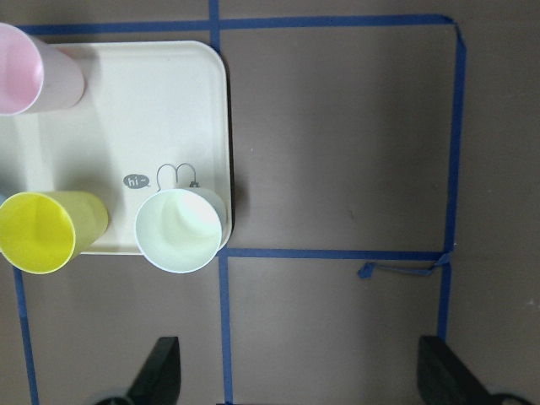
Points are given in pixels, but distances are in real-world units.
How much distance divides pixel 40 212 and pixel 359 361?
0.375 meters

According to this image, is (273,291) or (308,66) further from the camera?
(273,291)

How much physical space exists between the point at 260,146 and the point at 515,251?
290 millimetres

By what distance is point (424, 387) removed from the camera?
0.139m

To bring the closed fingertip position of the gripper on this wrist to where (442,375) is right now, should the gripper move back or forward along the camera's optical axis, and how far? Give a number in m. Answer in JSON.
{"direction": "back", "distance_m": 0.036}

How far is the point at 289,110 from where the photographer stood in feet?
1.308

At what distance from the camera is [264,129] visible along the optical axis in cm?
40.4

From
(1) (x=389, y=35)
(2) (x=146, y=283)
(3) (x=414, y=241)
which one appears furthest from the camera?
(2) (x=146, y=283)

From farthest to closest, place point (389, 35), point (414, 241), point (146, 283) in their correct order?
point (146, 283), point (414, 241), point (389, 35)

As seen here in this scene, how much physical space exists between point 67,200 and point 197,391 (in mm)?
266

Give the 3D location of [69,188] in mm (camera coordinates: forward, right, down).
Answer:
(428, -222, -17)

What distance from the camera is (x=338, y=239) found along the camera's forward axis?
41.9 centimetres

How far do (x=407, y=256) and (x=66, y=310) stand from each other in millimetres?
391

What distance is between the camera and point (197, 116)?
404 mm

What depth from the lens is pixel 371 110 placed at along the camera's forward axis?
1.291 feet

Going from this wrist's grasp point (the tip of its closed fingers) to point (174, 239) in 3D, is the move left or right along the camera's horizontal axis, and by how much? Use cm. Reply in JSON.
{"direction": "left", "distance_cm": 11.3}

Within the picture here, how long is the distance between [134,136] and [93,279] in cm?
17.1

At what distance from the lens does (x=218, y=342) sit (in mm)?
450

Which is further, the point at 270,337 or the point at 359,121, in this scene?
the point at 270,337

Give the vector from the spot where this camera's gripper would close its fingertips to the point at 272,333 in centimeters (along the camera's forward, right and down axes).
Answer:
(28.3, -1.1, 8.9)

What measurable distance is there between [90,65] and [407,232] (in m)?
0.372

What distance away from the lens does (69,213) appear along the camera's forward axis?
0.347 metres

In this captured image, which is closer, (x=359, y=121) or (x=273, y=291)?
(x=359, y=121)

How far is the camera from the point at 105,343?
45.9 centimetres

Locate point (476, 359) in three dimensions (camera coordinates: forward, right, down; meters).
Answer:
(0.433, 0.227, 0.173)

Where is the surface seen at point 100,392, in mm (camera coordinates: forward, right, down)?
(471, -207, 228)

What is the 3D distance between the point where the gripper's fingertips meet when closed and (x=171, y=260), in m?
0.226
